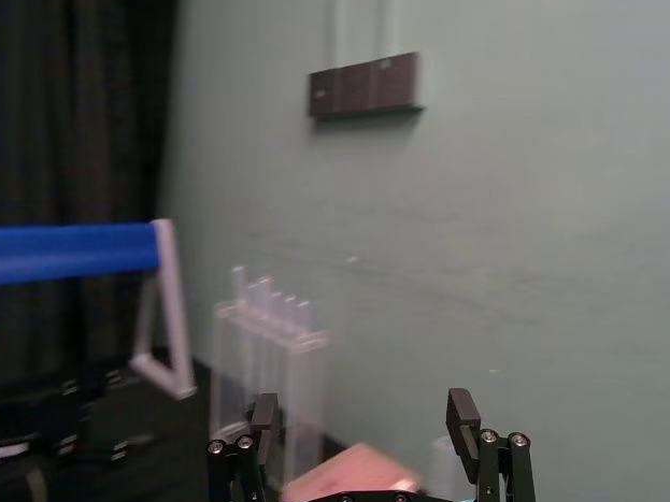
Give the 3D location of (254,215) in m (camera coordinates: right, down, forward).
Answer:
(-0.208, -0.092, 1.100)

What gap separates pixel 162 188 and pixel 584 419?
133.4 cm

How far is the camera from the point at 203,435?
0.57m

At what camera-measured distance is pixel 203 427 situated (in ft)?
1.93

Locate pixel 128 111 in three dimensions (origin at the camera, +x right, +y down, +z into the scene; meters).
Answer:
(-0.443, -0.301, 0.911)

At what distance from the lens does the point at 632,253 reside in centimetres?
54.8

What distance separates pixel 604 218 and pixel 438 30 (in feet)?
1.34

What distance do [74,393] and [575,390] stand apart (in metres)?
0.64

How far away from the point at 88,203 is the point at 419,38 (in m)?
0.72

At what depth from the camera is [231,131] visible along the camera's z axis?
1.14 metres

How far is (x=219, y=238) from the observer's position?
1215 millimetres

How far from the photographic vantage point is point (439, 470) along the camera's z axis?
366mm

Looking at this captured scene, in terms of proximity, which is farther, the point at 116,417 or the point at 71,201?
the point at 71,201

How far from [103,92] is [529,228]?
0.84m

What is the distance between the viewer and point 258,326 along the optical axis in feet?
1.62

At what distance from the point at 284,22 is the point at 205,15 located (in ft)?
1.14

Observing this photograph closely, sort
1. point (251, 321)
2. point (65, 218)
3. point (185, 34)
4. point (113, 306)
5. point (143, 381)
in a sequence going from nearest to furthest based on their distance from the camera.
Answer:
point (251, 321), point (143, 381), point (113, 306), point (65, 218), point (185, 34)

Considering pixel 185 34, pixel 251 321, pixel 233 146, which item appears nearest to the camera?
pixel 251 321

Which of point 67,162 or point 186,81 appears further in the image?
point 186,81

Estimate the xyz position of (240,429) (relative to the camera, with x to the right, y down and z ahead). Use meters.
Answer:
(-0.130, 0.246, 0.578)

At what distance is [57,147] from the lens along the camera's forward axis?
946 mm

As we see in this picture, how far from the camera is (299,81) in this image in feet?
3.11

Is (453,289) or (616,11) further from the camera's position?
(453,289)
